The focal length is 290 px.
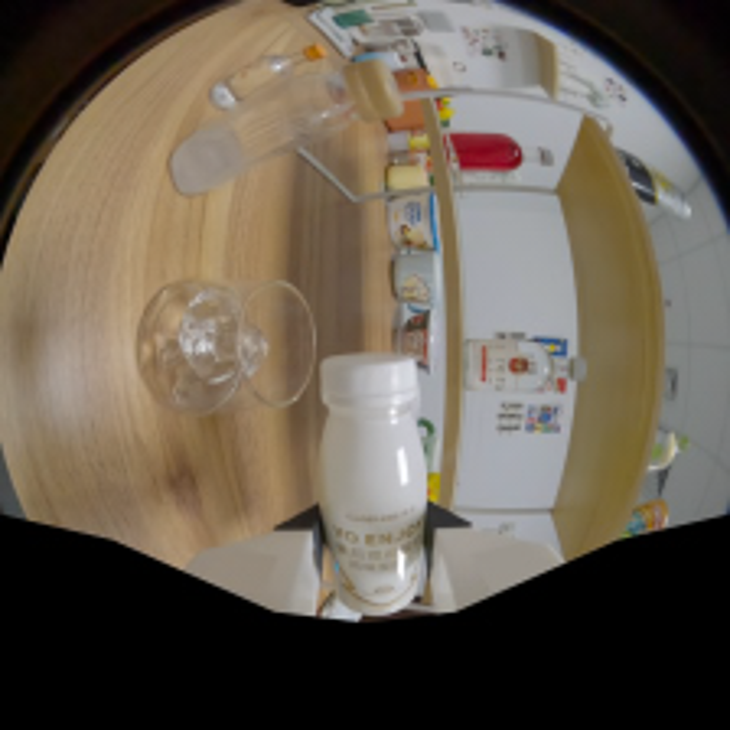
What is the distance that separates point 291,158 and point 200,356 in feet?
0.835

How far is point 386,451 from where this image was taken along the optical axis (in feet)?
0.313

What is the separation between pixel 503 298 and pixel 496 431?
3.132 feet

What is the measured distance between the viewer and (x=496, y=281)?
70.44 inches

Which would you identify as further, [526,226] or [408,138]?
[526,226]

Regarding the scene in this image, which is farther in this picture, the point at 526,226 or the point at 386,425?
the point at 526,226

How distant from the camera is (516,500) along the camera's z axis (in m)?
1.844

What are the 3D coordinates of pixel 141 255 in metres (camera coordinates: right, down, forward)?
(-0.130, -0.065, 0.116)

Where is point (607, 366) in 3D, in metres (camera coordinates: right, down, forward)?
(0.246, 0.000, 0.209)

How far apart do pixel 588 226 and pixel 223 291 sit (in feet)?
1.156

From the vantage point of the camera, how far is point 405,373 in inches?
3.81

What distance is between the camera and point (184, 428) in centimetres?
15.5

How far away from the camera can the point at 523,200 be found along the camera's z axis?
148.4 cm

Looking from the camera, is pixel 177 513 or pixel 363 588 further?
pixel 177 513

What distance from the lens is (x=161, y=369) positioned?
119 millimetres

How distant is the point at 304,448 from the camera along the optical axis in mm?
295

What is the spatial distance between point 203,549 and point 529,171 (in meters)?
1.893

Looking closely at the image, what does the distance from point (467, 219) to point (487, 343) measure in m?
2.054

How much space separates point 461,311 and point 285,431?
0.635ft

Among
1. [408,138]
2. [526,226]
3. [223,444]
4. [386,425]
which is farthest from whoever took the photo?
[526,226]

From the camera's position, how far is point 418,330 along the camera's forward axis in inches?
22.35

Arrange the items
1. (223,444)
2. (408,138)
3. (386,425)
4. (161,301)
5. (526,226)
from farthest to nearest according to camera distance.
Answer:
(526,226), (408,138), (223,444), (161,301), (386,425)

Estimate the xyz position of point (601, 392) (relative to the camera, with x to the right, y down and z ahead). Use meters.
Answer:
(0.252, 0.027, 0.223)
